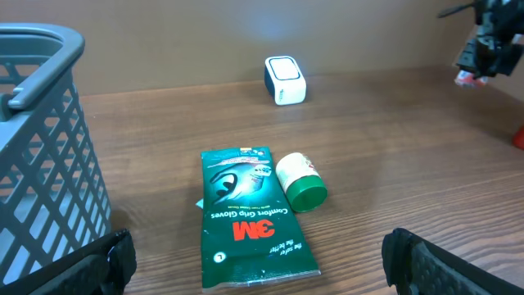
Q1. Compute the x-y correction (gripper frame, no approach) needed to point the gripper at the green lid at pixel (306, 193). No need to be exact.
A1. 7 cm right; 18 cm down

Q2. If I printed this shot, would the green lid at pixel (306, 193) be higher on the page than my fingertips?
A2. Yes

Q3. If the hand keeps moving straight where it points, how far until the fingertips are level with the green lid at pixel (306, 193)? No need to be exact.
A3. Approximately 28 cm

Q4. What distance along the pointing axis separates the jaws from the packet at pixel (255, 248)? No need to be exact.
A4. Approximately 18 cm

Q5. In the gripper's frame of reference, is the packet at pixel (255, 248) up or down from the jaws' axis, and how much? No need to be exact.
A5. 19 cm down

